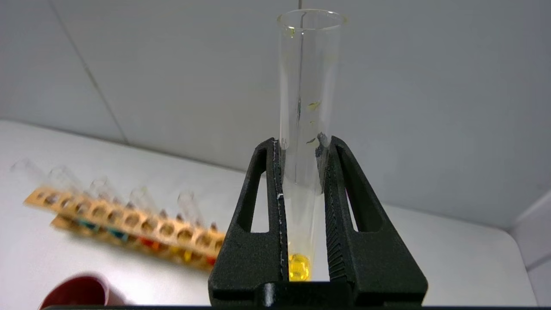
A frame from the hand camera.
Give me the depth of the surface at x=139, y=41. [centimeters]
About 43.8 centimeters.

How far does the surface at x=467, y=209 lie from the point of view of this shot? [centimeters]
About 49.6 centimeters.

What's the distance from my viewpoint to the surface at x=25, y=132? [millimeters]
About 695 millimeters.

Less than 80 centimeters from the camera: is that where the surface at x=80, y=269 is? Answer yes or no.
Yes.

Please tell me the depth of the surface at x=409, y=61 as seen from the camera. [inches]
About 13.5 inches.

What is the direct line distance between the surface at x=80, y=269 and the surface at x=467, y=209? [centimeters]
About 66.9 centimeters.

